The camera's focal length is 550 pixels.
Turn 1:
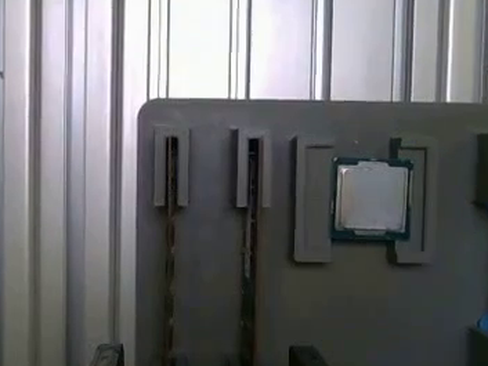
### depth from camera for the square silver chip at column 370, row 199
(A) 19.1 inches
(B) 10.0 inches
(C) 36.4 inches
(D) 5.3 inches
B

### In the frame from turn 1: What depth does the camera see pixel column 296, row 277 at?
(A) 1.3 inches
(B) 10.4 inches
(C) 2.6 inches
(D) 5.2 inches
B

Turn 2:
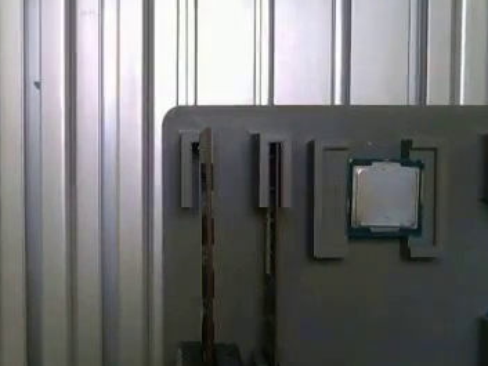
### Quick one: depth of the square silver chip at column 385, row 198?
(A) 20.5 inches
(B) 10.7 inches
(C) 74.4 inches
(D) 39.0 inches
B

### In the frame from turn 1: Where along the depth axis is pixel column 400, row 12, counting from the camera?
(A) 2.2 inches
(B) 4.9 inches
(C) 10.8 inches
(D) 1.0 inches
C

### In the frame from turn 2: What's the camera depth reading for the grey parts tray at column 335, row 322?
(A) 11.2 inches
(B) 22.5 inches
A

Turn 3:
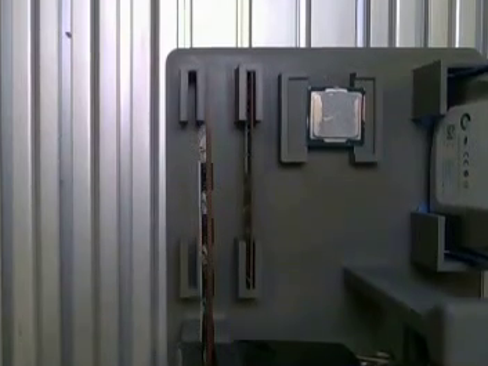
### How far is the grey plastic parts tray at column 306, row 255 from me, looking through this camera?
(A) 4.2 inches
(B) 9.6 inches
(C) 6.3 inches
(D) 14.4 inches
D

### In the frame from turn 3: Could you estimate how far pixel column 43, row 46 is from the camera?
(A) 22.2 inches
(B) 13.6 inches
B

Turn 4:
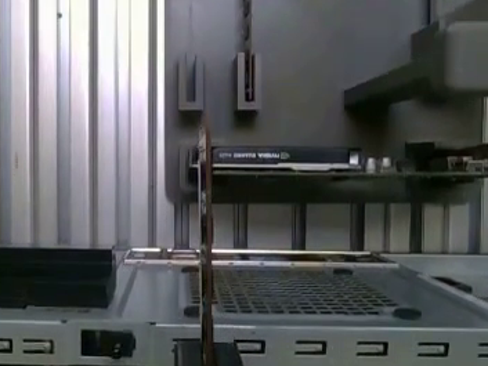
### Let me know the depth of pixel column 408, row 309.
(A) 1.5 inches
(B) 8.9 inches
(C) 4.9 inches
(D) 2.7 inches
B

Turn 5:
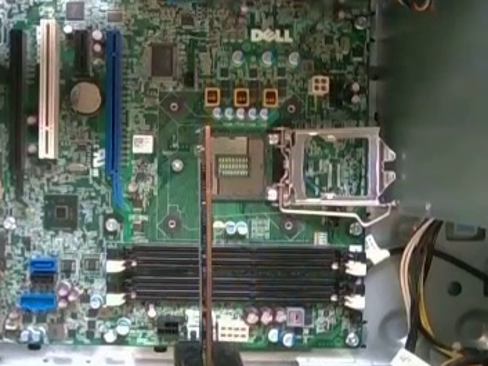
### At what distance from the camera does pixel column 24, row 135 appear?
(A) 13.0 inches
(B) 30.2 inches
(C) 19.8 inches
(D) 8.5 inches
A

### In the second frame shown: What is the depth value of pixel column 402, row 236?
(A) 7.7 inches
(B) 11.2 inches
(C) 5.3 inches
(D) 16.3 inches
B

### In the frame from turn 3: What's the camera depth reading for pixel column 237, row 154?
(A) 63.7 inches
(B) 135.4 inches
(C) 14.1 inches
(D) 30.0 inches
C

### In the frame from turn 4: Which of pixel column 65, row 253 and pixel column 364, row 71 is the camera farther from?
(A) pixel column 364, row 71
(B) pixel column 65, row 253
A

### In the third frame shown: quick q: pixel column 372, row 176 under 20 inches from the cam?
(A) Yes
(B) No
A

